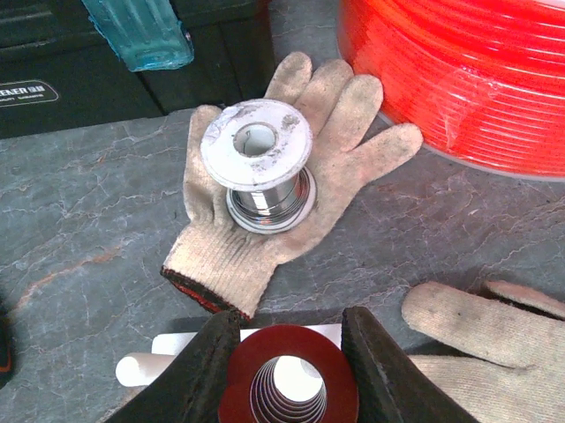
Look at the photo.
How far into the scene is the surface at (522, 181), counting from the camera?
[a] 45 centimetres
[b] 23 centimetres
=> [b]
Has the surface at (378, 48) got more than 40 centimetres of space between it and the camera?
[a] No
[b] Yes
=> [a]
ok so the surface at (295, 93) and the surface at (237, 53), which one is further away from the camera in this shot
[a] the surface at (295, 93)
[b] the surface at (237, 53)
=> [a]
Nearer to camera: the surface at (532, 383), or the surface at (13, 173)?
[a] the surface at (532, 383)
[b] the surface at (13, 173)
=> [a]
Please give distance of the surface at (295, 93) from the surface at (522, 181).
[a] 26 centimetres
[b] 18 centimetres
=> [b]
